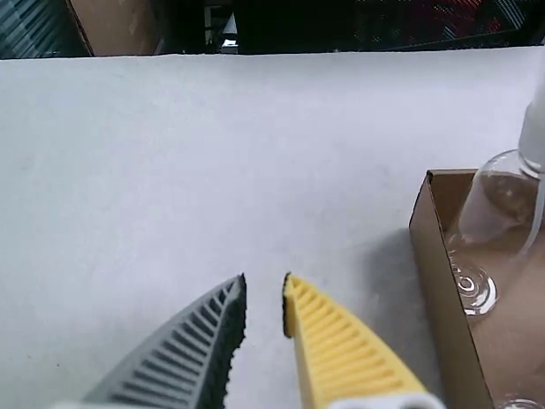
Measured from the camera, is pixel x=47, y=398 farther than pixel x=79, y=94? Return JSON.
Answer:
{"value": false}
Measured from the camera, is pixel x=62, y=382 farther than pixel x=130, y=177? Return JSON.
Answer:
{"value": false}
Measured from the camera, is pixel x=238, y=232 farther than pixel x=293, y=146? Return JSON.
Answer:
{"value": false}
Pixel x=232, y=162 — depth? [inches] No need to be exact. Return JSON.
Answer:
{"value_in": 13}
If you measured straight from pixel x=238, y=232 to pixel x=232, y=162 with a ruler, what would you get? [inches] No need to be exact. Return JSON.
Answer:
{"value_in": 3}
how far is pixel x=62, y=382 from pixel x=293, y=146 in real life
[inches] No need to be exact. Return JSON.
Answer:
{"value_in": 9}
